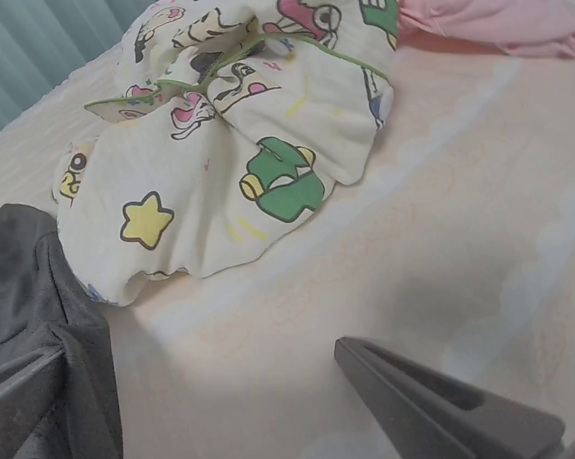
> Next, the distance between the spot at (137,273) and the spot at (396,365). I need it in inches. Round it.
4 inches
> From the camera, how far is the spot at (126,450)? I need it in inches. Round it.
3 inches
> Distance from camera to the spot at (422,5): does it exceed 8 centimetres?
Yes
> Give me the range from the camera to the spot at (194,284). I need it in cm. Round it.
13 centimetres
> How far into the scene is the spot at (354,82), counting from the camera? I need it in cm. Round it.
12 centimetres
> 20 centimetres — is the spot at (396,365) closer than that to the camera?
Yes
